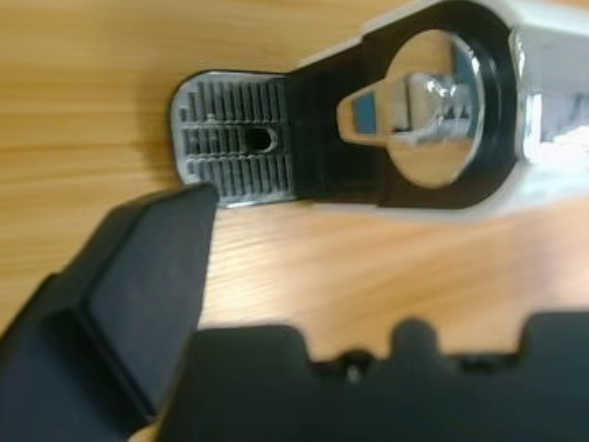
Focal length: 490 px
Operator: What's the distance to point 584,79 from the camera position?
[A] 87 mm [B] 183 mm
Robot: B
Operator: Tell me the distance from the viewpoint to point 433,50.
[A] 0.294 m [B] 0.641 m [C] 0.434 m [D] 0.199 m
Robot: D
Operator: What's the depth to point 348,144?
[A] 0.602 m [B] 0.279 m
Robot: B
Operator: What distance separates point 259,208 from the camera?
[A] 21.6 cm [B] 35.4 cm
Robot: B
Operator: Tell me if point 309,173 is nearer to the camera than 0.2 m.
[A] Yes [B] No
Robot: B
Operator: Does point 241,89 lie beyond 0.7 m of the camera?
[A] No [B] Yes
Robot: A
